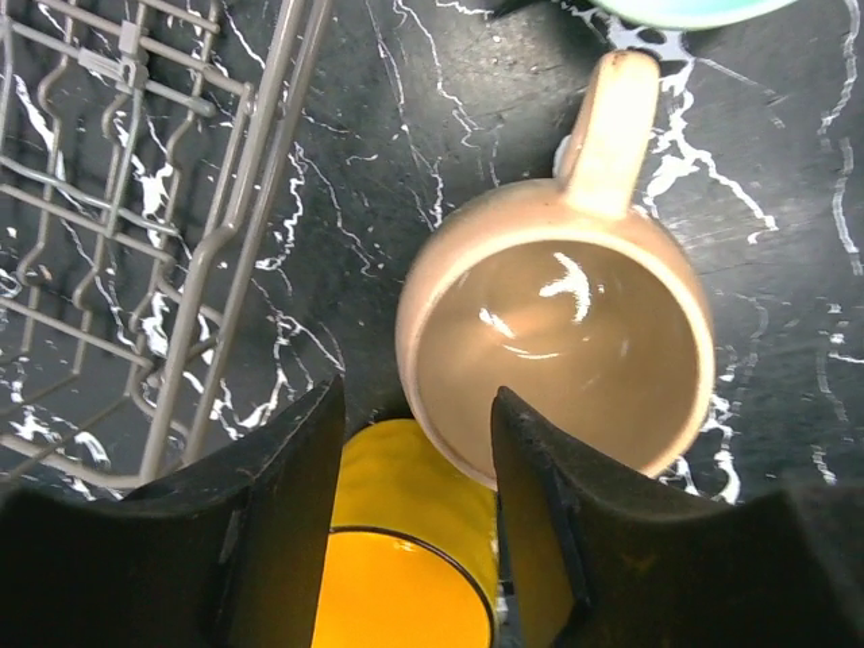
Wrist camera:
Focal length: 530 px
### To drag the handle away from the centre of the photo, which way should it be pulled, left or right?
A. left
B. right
B

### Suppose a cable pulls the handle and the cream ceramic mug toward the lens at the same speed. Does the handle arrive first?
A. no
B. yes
B

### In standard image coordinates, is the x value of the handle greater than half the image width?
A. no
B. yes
B

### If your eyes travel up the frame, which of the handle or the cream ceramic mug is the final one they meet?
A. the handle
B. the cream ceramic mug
A

